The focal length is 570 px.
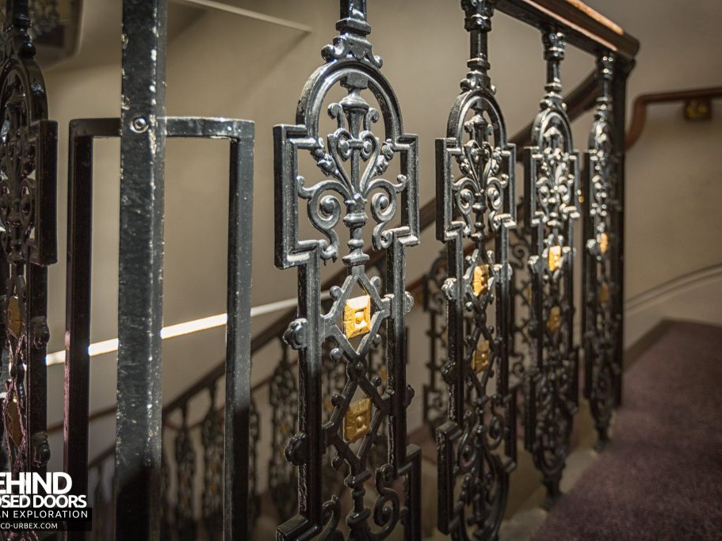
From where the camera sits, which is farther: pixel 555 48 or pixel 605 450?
pixel 605 450

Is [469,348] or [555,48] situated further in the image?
[555,48]

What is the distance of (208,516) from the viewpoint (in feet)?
10.0

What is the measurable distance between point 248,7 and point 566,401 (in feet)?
9.32

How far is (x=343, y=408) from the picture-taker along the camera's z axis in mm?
892

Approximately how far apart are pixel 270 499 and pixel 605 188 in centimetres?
224

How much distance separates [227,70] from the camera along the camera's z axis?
3572mm

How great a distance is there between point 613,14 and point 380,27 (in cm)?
151

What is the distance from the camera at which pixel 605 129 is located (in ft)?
5.71

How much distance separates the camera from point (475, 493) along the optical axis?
124cm

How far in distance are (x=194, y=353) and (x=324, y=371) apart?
4.06 feet

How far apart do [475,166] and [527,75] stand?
2.19m

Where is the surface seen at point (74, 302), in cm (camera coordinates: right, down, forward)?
(-40, 5, 80)

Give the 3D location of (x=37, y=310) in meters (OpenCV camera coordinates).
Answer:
(-0.51, 0.06, 0.91)

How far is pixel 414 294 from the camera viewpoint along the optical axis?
2626 millimetres

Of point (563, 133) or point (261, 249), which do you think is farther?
point (261, 249)

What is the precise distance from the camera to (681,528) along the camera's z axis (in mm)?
1348

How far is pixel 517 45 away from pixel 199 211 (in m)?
2.12

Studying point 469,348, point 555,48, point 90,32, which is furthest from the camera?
point 90,32

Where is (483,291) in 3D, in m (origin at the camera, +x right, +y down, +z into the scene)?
(0.26, 0.04, 1.21)

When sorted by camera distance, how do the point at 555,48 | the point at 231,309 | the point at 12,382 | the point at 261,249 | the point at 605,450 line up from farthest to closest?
the point at 261,249 > the point at 605,450 > the point at 555,48 > the point at 12,382 > the point at 231,309

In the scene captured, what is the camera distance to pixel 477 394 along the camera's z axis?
1232mm

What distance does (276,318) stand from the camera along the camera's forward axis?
3208 mm
